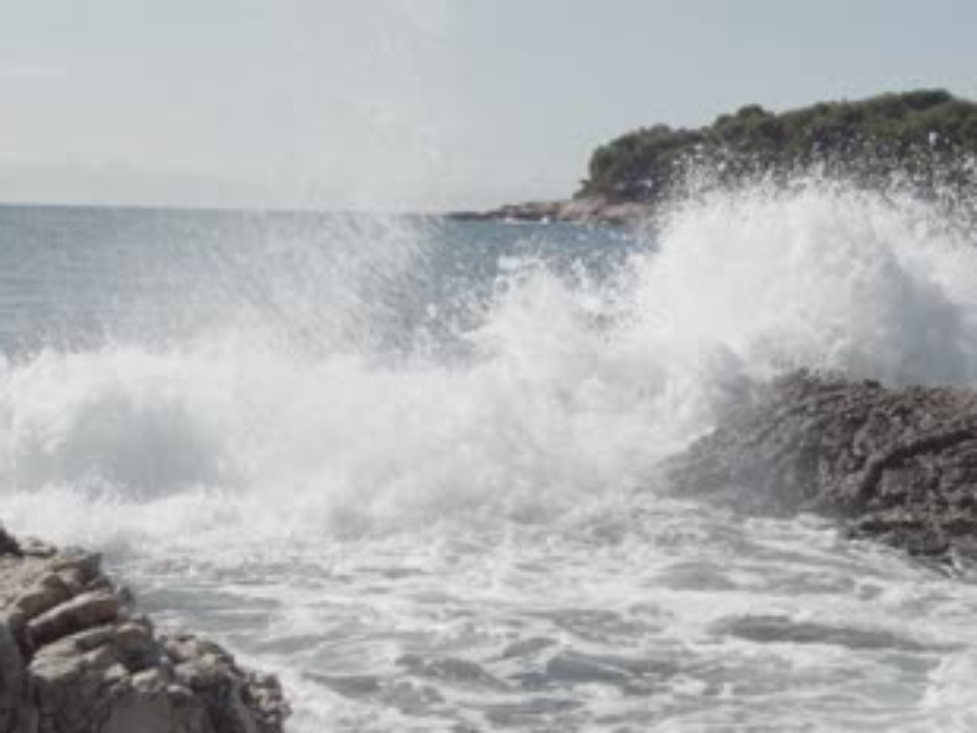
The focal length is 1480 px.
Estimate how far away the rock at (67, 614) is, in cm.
552.1
